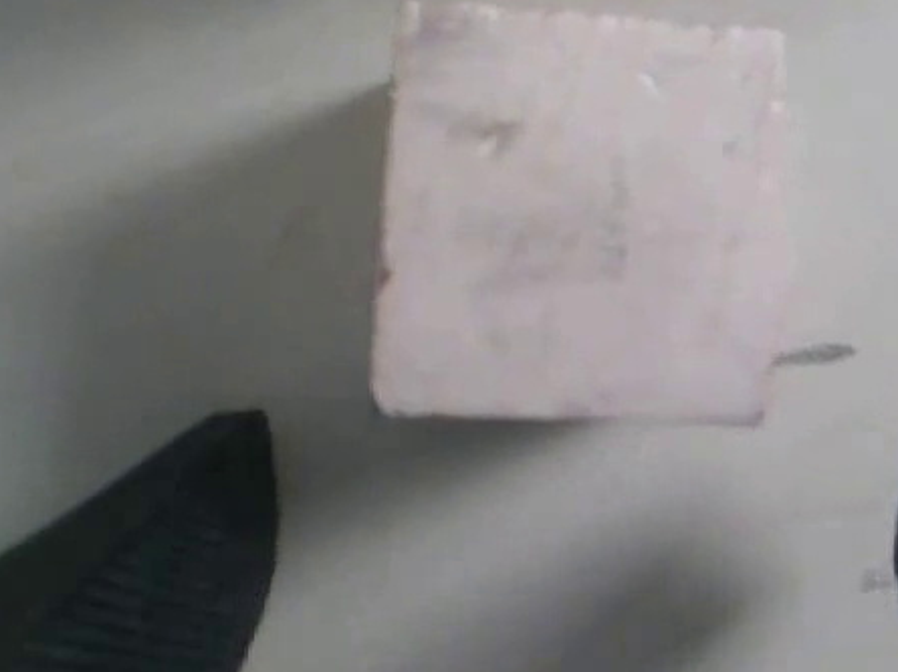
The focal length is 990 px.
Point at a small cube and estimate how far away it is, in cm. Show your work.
Pixel: (586, 249)
Edge pixels: (383, 205), (786, 237)
Size in the image = sqrt((786 - 383)^2 + (237 - 205)^2) = 404 px
True size ≈ 3.9 cm
Distance = focal length * true size / size in the image = 990 * 3.9 / 404 = 9.6 cm
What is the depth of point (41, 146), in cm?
12.5
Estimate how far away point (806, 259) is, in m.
0.138
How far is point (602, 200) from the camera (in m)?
0.096
